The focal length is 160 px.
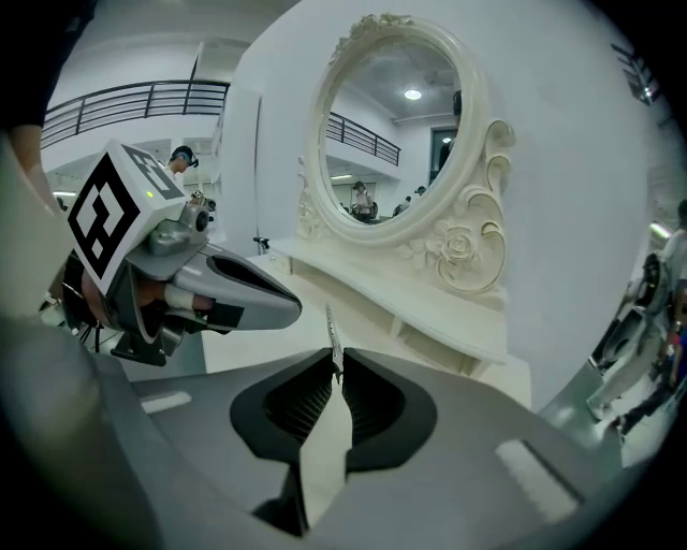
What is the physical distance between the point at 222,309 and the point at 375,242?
1.136 ft

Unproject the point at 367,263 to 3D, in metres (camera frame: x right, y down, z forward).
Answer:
(0.070, -0.019, 0.427)

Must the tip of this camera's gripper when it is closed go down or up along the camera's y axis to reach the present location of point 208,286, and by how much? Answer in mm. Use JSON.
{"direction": "up", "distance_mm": 43}

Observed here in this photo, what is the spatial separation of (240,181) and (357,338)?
125.1 centimetres

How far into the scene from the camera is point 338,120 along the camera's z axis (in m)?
2.937

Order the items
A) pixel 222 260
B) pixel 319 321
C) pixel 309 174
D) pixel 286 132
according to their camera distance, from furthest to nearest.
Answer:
pixel 286 132 > pixel 309 174 > pixel 319 321 > pixel 222 260

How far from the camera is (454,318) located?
21.9 cm

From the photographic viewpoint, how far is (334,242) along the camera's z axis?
508 millimetres

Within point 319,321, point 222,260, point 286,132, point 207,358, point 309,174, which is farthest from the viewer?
point 286,132

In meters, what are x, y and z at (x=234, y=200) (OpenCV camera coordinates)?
(-0.754, -0.498, 0.973)

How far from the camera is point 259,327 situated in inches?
4.49

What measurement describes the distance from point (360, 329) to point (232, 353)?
0.248m

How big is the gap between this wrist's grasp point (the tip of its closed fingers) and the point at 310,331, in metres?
0.223

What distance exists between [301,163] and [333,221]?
0.284m

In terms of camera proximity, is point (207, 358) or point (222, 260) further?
point (207, 358)

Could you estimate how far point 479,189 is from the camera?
0.204 metres

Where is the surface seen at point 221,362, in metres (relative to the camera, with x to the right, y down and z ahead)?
(-0.202, 0.155, 0.216)

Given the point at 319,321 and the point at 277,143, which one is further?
the point at 277,143

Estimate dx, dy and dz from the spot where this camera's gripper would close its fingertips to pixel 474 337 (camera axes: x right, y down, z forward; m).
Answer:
(0.192, 0.040, 0.071)

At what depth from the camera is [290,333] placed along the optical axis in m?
0.301

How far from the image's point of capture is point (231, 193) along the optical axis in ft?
3.098

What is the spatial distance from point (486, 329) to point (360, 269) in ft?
0.926

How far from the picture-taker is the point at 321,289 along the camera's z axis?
467mm

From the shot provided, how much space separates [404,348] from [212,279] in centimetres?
30.4

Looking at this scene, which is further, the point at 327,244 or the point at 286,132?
the point at 286,132

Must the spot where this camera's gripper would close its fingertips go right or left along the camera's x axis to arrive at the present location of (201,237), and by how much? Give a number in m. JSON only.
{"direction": "left", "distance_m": 0.116}

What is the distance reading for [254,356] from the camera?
24.1cm
